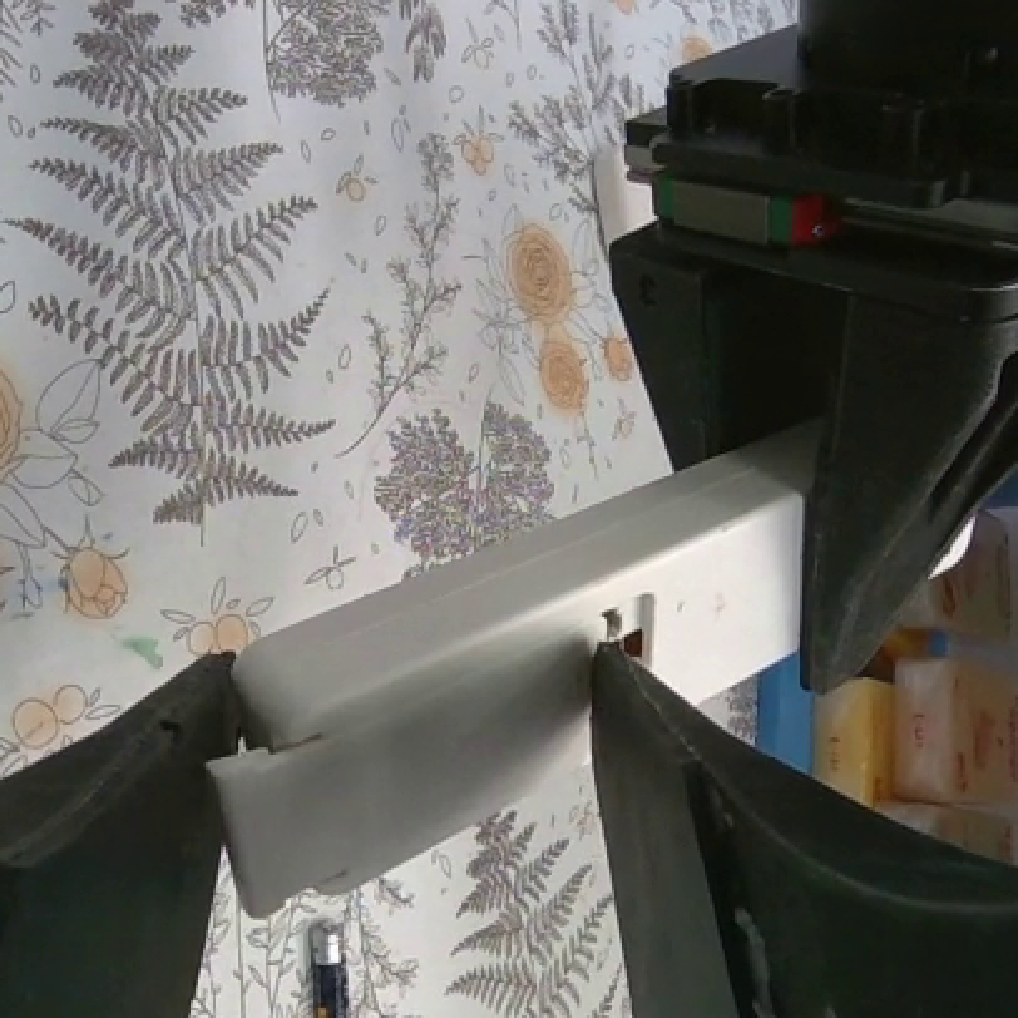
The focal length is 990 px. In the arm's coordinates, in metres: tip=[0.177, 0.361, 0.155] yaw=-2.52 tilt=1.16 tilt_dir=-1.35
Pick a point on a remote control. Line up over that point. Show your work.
Remote control: at (472, 673)
Spot straight below the gripper: (413, 674)
Offset right in the picture ≈ -0.005 m (measured parallel to the ground, though from here the point appears right of the landing spot)
Offset up in the picture ≈ 0.000 m
Picture right, in the arm's axes = (cos(yaw), sin(yaw)) = (cos(-2.52), sin(-2.52)) = (-0.813, -0.582)
Picture up, in the arm's axes = (-sin(yaw), cos(yaw)) = (0.582, -0.813)
Move = offset right × picture right + offset up × picture up = -0.005 × (-0.813, -0.582) + 0.000 × (0.582, -0.813) = (0.004, 0.003) m
Goal = tip + move = (0.177, 0.361) + (0.004, 0.003) = (0.181, 0.364) m
Length of the move = √(0.004² + 0.003²) = 0.005 m
Already lined up (within 0.02 m)? 0.005 < 0.02, so yes
